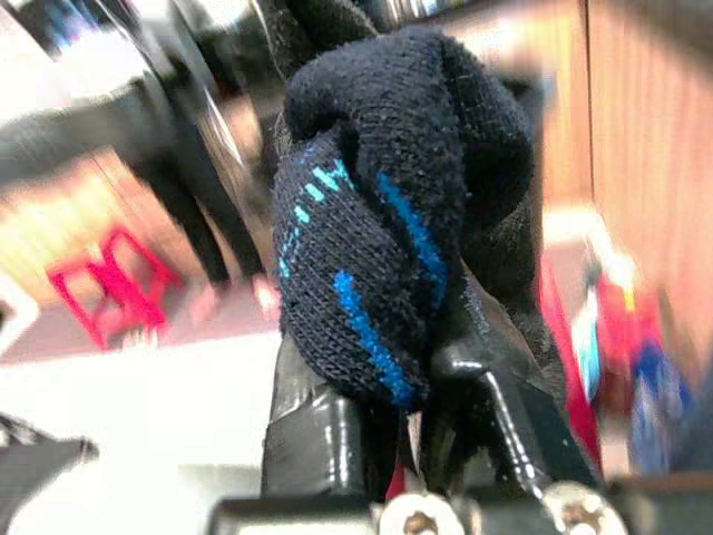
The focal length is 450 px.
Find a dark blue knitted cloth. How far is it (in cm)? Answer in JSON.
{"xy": [412, 139], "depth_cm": 5.6}
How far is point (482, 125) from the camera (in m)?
0.067
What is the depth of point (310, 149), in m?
0.062
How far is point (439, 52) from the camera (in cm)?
6.2
